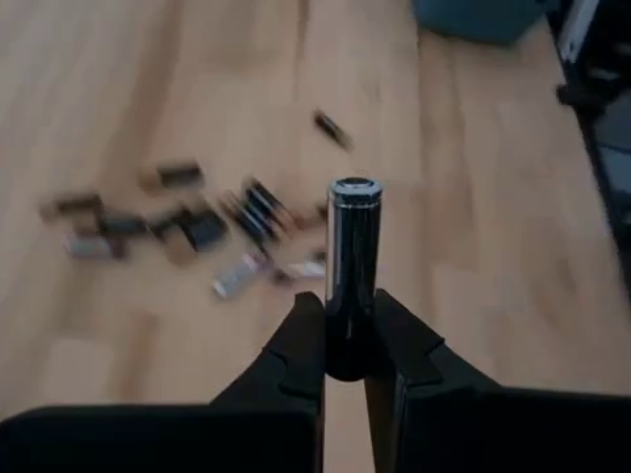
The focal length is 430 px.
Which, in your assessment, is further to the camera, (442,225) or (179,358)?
(442,225)

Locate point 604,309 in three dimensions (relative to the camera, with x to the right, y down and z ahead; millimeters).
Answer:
(257, 65, 395)

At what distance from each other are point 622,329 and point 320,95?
0.35 metres

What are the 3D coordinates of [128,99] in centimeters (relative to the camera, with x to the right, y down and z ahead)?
(-16.4, -12.0, 35.9)

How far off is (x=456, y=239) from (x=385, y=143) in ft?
0.37

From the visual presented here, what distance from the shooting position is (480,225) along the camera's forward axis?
400mm

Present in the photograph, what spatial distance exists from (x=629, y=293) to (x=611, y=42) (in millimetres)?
427

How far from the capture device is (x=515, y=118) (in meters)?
0.48

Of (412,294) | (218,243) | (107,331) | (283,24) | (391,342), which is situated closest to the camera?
(391,342)

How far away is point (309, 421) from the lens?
1.44 inches

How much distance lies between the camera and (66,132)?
33.0cm

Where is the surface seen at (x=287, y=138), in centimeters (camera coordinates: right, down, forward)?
(-2.6, -8.9, 38.6)

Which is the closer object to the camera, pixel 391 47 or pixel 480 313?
pixel 480 313

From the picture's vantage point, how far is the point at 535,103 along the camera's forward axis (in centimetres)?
50.6

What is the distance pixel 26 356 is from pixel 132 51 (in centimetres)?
28.1

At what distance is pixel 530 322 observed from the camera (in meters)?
0.37

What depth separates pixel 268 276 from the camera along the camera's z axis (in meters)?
0.32

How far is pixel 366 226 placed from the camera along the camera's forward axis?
83 mm

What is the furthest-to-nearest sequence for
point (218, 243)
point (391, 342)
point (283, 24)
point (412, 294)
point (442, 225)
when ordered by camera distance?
point (283, 24)
point (442, 225)
point (412, 294)
point (218, 243)
point (391, 342)

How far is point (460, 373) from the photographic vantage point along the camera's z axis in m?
0.07

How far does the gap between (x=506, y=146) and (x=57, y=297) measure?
0.44m

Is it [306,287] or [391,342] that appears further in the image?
[306,287]

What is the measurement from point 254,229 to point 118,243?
0.10 m
